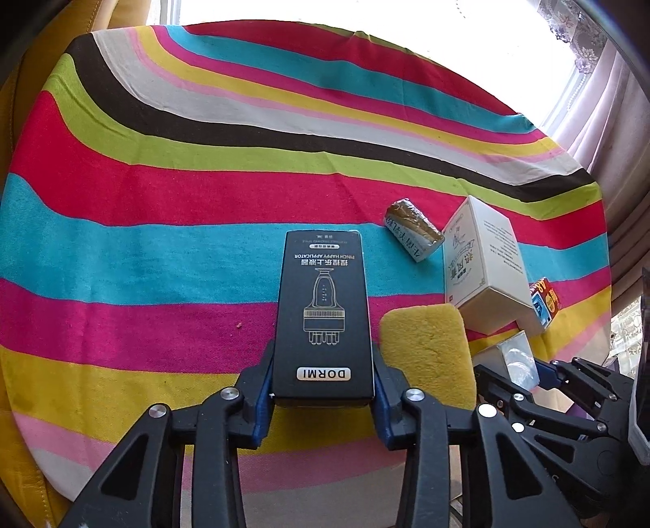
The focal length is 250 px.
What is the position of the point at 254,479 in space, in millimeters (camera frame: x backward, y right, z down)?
(-95, -34, 102)

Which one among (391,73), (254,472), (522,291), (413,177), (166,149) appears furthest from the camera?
(391,73)

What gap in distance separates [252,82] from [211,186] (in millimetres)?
234

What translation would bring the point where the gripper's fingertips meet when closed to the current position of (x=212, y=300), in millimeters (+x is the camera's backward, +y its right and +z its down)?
(-10, -64, -23)

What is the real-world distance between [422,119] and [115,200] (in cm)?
49.7

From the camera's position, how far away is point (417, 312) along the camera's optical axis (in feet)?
0.428

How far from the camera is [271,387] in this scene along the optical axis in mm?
87

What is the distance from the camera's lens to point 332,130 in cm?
28.1

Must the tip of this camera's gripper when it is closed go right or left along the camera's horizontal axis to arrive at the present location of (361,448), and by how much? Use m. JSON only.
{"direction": "right", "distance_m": 0.023}

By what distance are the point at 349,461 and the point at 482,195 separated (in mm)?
356

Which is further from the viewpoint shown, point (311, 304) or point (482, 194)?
point (482, 194)

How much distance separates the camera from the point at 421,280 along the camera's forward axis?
180 millimetres

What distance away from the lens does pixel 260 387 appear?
8.3 centimetres

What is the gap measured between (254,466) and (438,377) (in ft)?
0.347

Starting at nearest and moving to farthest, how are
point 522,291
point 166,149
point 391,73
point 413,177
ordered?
point 522,291, point 166,149, point 413,177, point 391,73

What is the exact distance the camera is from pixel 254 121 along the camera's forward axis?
250 millimetres

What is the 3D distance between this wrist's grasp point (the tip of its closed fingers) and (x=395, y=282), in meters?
0.077

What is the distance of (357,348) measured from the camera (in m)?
0.093

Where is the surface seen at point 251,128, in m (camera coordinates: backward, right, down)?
(-0.242, -0.080, -0.176)

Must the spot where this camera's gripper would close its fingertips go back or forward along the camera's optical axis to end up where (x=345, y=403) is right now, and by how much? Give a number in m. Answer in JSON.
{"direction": "back", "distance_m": 0.045}

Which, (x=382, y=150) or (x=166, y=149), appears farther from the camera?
(x=382, y=150)

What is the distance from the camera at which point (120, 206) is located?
0.150 metres

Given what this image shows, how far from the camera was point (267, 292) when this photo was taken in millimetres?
151

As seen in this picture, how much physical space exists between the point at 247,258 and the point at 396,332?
103mm

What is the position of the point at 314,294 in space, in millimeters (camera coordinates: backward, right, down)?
(-105, -3, 6)

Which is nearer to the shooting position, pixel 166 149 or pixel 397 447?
pixel 397 447

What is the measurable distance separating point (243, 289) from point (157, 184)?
13.2cm
